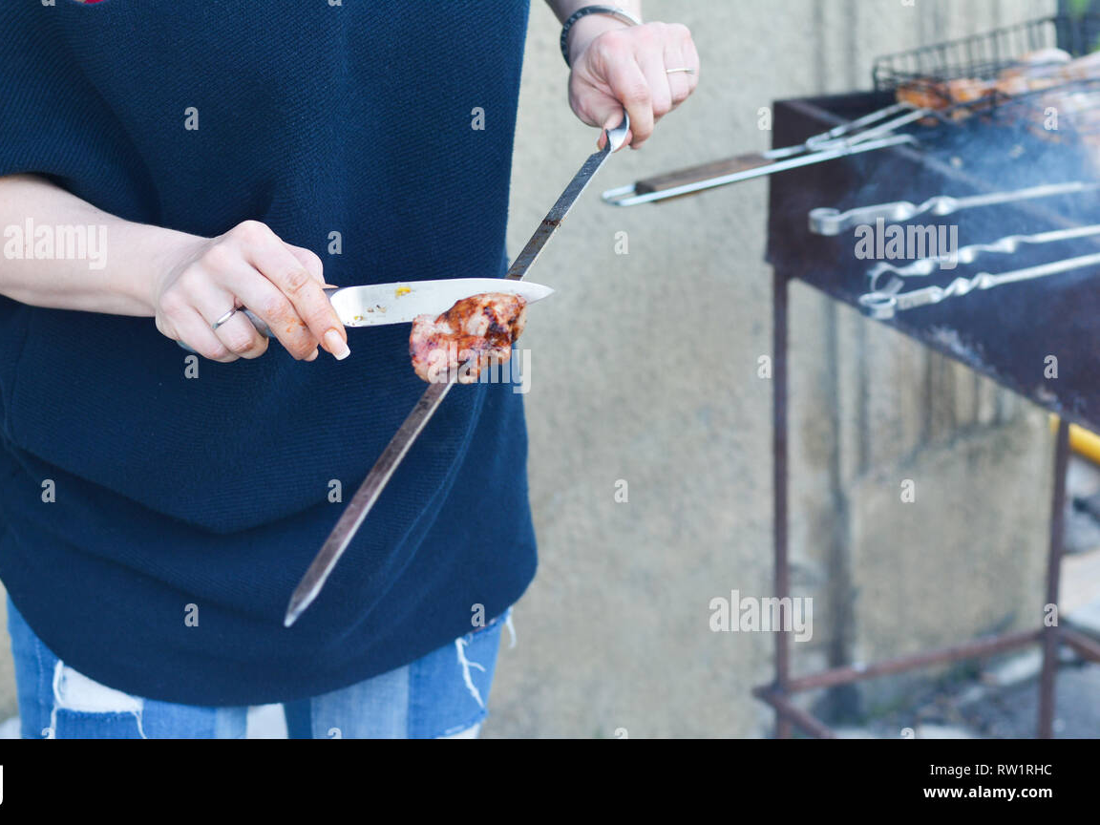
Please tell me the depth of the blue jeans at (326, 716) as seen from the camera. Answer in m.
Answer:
It's about 1.332 m away.
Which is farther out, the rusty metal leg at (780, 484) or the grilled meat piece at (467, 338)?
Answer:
The rusty metal leg.
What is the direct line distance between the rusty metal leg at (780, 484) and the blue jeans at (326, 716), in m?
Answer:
I get 0.733 m.
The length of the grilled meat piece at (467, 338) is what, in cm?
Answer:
I'd say 8.4 cm.
